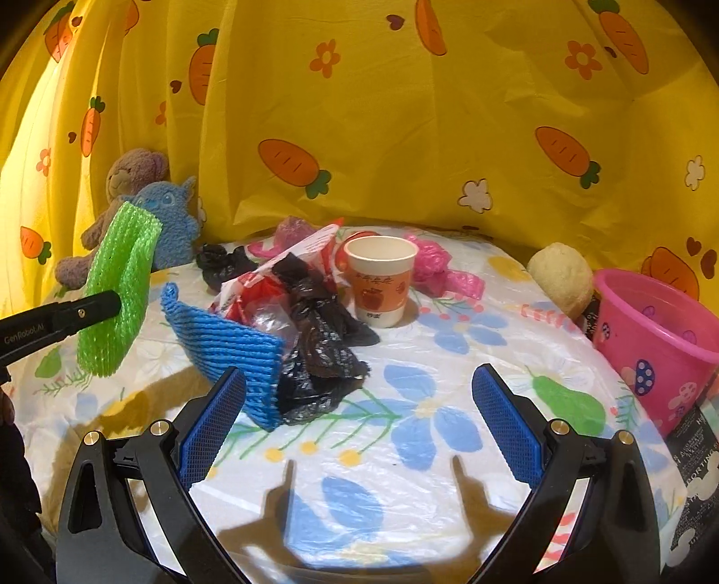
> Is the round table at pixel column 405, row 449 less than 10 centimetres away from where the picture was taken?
No
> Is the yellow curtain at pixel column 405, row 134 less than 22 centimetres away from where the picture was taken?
No
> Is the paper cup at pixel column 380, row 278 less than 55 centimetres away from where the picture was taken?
Yes
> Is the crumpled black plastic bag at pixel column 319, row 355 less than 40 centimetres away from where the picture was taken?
Yes
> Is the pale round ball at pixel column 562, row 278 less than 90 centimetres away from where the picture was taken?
Yes
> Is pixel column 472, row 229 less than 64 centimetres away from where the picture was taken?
Yes
